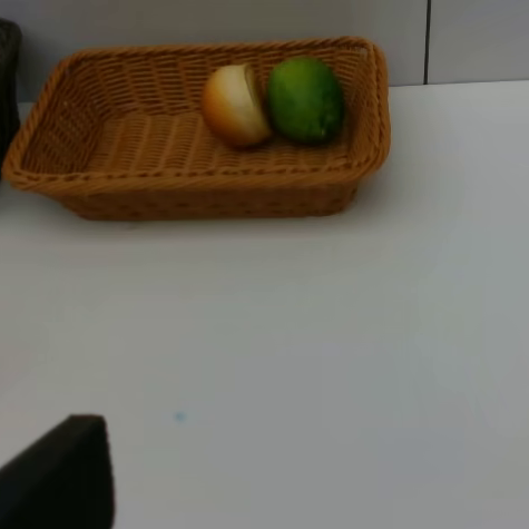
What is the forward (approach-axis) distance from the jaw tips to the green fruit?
Approximately 436 mm
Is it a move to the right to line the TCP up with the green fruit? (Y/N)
N
